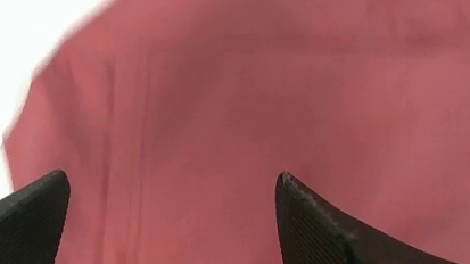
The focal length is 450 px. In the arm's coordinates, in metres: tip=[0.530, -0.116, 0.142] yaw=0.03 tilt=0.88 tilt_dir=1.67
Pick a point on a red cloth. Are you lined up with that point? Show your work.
Red cloth: pixel (278, 56)
Spot straight below the gripper: (193, 155)
Offset right in the picture ≈ 0.050 m
Offset up in the picture ≈ 0.060 m
Picture right, in the arm's axes = (cos(yaw), sin(yaw)) = (cos(0.03), sin(0.03)) = (1.000, 0.030)
Picture up, in the arm's axes = (-sin(yaw), cos(yaw)) = (-0.030, 1.000)
Move = offset right * picture right + offset up * picture up = 0.050 * (1.000, 0.030) + 0.060 * (-0.030, 1.000) = (0.048, 0.061) m
Goal = tip + move = (0.530, -0.116) + (0.048, 0.061) = (0.578, -0.055) m
Distance to move = sqrt(0.048^2 + 0.061^2) = 0.078 m
Lined up (within 0.02 m)? 0.078 >= 0.02, so no
